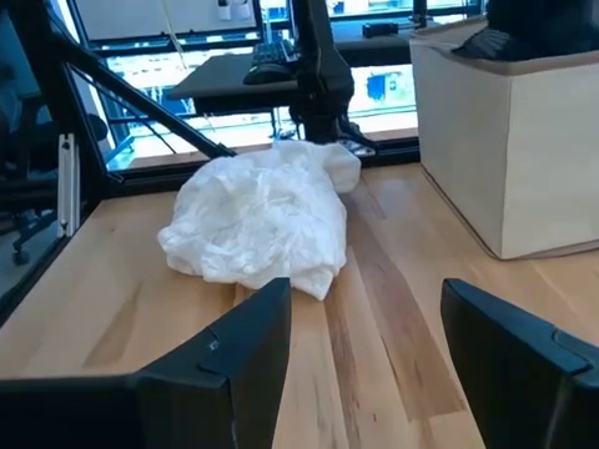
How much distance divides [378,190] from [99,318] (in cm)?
39.1

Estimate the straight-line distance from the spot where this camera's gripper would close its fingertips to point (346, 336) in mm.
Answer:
260

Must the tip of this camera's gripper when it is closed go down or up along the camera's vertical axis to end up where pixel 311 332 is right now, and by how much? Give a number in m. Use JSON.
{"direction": "down", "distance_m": 0.079}

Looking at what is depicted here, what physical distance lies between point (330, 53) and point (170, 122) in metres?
0.260

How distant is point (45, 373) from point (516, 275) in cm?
44.4

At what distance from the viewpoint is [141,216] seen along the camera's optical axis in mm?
615

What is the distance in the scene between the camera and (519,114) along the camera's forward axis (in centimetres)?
33.6

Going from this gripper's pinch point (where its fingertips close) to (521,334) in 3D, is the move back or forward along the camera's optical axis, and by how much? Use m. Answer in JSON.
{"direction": "back", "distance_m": 0.039}

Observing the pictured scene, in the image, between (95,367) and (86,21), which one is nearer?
(95,367)

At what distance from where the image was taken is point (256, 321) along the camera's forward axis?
0.079 m

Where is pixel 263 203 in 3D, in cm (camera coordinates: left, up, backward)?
(3.4, 2.1, -41.3)

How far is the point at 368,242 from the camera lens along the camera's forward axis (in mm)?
480

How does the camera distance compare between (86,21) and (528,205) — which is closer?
(528,205)

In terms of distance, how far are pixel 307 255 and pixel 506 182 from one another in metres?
0.202

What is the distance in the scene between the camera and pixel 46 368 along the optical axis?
0.372m

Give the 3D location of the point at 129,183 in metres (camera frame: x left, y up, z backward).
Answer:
(0.272, 0.065, -0.680)

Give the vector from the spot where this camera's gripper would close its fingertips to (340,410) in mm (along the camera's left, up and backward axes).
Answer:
(-8, -118, -186)

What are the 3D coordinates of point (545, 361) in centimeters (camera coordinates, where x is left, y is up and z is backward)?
(-3.9, -2.2, -6.0)

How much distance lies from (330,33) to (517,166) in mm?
361

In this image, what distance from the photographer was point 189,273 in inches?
18.21

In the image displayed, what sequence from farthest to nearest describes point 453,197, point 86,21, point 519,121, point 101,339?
point 86,21 > point 453,197 > point 101,339 > point 519,121

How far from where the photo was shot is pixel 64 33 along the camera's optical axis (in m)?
0.569

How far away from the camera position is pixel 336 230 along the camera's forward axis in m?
0.429

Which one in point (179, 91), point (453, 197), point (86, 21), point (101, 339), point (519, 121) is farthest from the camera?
point (86, 21)

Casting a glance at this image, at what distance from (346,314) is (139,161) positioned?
0.555 meters

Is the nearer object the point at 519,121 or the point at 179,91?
the point at 519,121

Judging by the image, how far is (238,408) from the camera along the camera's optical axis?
65mm
